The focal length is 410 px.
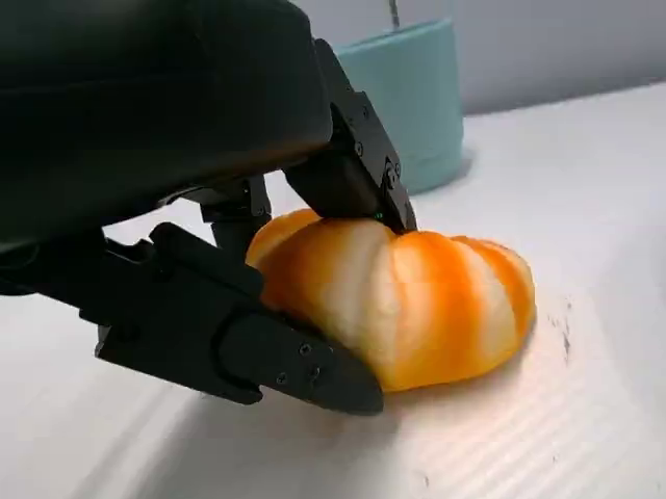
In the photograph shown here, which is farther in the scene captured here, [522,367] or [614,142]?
[614,142]

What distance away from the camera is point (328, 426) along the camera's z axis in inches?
5.81

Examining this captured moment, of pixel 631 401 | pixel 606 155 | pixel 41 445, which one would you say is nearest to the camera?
pixel 631 401

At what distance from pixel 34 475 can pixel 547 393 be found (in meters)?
0.204

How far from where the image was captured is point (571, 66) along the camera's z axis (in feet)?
1.235

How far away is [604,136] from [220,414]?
30.8 cm

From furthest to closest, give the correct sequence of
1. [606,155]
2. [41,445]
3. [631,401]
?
[606,155] > [41,445] > [631,401]

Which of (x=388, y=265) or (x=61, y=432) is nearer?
(x=388, y=265)

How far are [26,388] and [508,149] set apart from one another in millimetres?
361

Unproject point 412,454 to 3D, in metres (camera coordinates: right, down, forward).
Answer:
(0.023, 0.065, 0.128)

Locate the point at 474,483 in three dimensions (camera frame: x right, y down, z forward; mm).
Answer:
(38, 66, 115)

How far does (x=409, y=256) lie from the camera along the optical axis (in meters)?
0.131

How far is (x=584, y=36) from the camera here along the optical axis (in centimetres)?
36.3

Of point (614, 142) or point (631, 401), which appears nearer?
point (631, 401)

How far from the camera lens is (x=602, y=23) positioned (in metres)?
0.356

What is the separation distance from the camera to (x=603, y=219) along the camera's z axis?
8.03 inches

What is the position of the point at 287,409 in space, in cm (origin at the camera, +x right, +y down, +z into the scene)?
(-2.0, 6.2, 16.0)

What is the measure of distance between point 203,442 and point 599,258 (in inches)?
7.27

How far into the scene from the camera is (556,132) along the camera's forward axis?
32.3 centimetres

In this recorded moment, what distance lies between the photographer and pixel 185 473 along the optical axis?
14.8 cm

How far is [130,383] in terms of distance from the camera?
0.673ft

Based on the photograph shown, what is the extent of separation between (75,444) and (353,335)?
0.147m
